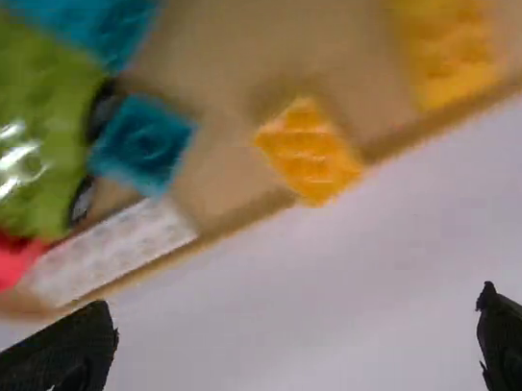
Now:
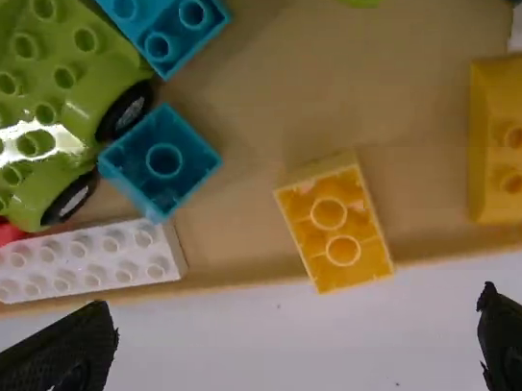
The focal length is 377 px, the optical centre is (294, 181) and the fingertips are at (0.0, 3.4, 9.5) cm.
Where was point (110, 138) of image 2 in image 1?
[93, 140]
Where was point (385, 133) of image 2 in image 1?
[328, 59]
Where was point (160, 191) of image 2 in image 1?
[154, 170]
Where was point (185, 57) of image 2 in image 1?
[134, 46]
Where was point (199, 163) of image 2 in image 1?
[179, 137]
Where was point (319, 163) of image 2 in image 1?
[280, 105]
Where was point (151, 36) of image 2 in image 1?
[100, 39]
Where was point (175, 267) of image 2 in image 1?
[188, 229]
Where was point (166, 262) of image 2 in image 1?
[178, 228]
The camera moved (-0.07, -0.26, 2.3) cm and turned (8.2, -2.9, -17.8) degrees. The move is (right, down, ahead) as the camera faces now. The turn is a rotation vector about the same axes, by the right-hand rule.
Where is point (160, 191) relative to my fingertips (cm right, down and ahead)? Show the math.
Same point in image 1: (154, 170)
Lens distortion: small
Without the rotation = (154, 170) rotated by (-8.2, 2.9, 17.8) degrees = (177, 184)
Parallax in x = 177 - 160 = 17 px
Pixels from centre = 177 - 294 = -117 px
Depth = (focal length · move right - pixels from centre · move ahead) / parallax = (377 · (-0.07) - (-117) · 2.3) / 17 = (-26.39 - (-269.1)) / 17 = 242.71 / 17 = 14.3 cm
Right of the camera = (x - centre x) · depth / focal length = (160 - 294) · 14.3 / 377 = -5.1 cm
Down from the camera = (y - centre y) · depth / focal length = (191 - 181) · 14.3 / 377 = 0.4 cm
Offset = (right, down, depth) - fingertips = (-5.1, 0.4, 14.3) - (0.0, 3.4, 9.5) = (-5.1, -3.0, 4.8) cm
Would closing now pinch that exact spot? no
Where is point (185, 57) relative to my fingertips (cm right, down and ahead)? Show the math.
Same point in image 1: (134, 46)
Lens distortion: small
Without the rotation = (134, 46) rotated by (-8.2, 2.9, 17.8) degrees = (200, 69)
Parallax in x = 200 - 185 = 15 px
Pixels from centre = 200 - 294 = -94 px
Depth = (focal length · move right - pixels from centre · move ahead) / parallax = (377 · (-0.07) - (-94) · 2.3) / 15 = (-26.39 - (-216.2)) / 15 = 189.81 / 15 = 12.7 cm
Right of the camera = (x - centre x) · depth / focal length = (185 - 294) · 12.7 / 377 = -3.7 cm
Down from the camera = (y - centre y) · depth / focal length = (57 - 181) · 12.7 / 377 = -4.2 cm
Offset = (right, down, depth) - fingertips = (-3.7, -4.2, 12.7) - (0.0, 3.4, 9.5) = (-3.7, -7.6, 3.2) cm
Would closing now pinch that exact spot? no
